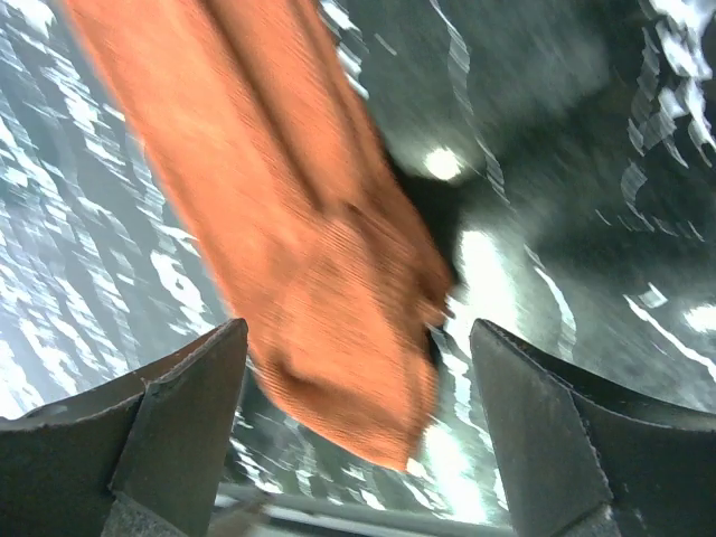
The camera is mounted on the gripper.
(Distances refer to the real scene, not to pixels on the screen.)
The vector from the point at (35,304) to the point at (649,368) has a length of 52.4 cm.
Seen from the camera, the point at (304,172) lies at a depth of 19.3 cm.
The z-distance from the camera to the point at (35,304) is 44.3 cm.
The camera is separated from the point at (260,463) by 33.7 cm.
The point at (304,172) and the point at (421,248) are 6.2 cm apart.
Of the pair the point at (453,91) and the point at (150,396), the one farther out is the point at (453,91).
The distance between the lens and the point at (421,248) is 17.9 cm.
